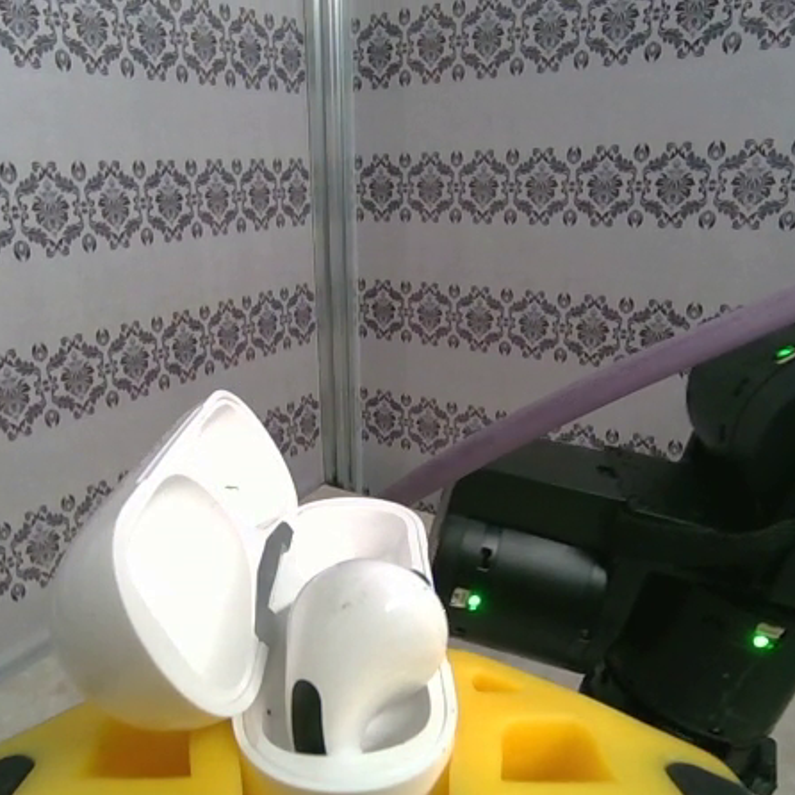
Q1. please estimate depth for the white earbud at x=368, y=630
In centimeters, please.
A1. Maybe 6.3 cm.

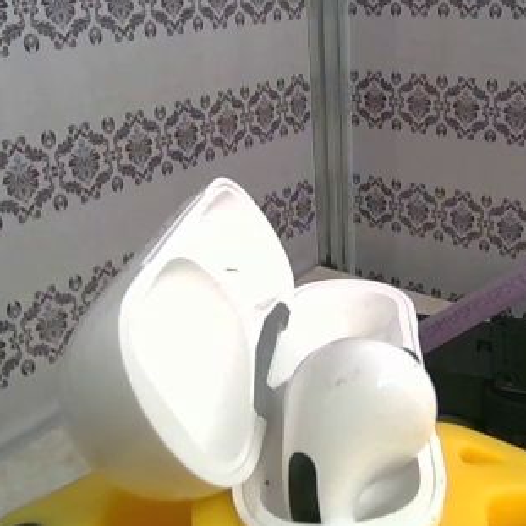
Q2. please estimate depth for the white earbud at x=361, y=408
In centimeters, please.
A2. Maybe 6.3 cm.

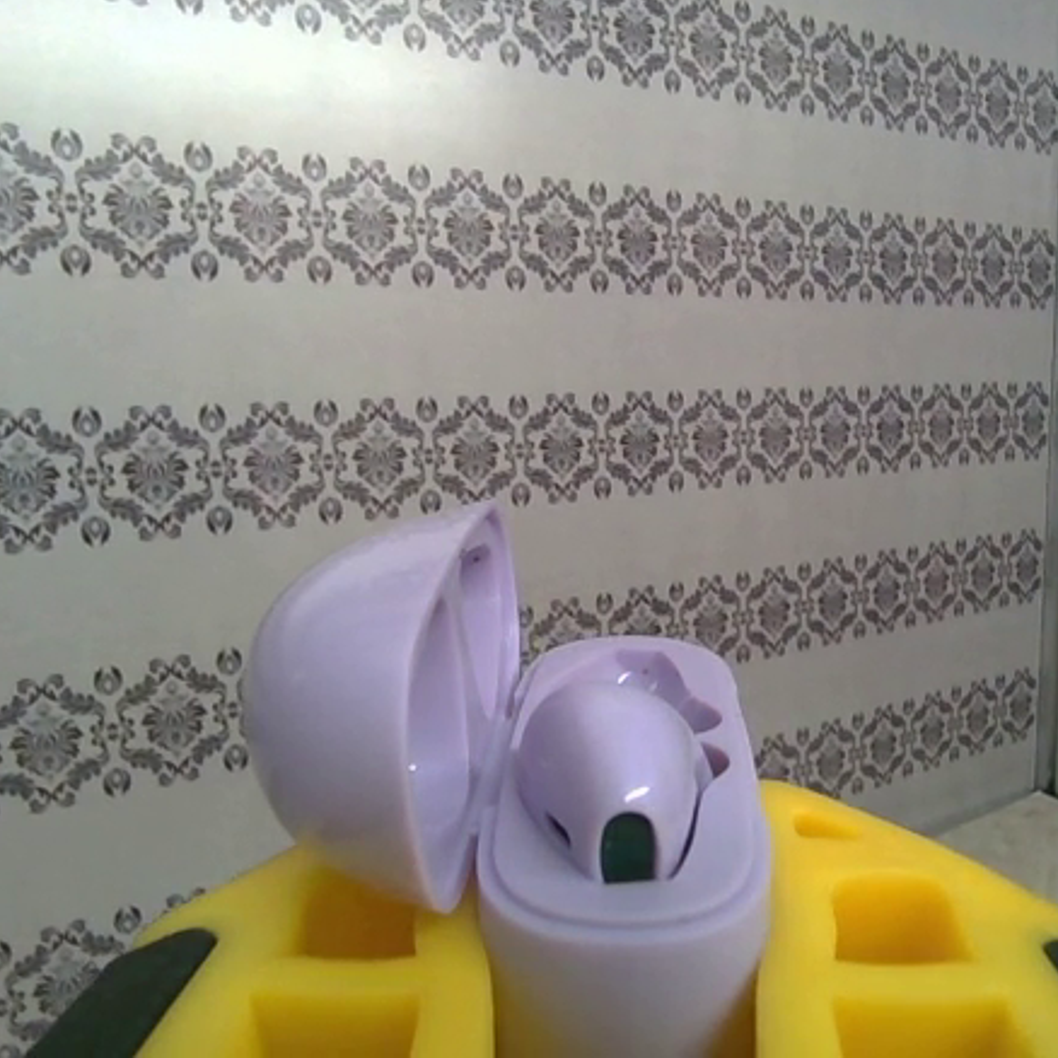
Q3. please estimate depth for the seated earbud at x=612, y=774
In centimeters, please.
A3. Maybe 6.4 cm.

